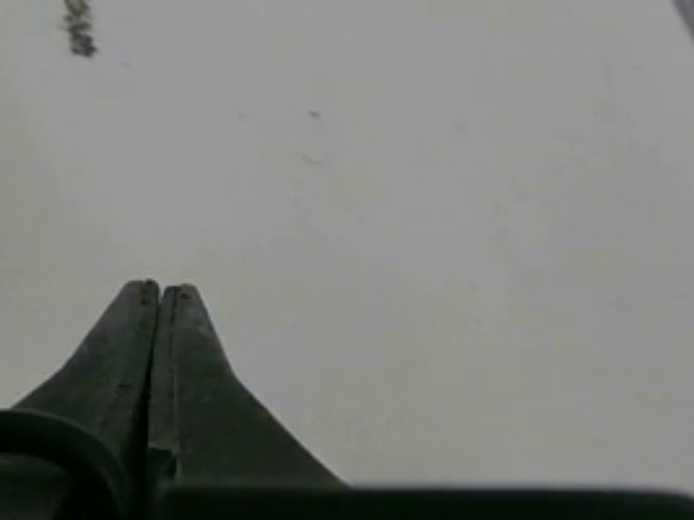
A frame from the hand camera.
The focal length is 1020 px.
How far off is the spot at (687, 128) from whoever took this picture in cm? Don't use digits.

Fifty-eight centimetres.

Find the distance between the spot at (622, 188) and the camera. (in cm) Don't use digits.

Fifty-five centimetres.

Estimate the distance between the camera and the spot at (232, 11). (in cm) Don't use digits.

Forty-three centimetres.

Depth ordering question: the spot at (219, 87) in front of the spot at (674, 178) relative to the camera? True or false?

True.

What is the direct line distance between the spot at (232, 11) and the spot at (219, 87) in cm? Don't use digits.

Three centimetres.

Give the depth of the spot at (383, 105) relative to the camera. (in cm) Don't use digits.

Forty-seven centimetres.

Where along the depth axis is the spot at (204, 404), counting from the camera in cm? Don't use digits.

Ten centimetres.

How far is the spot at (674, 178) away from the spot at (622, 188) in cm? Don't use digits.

Four centimetres.

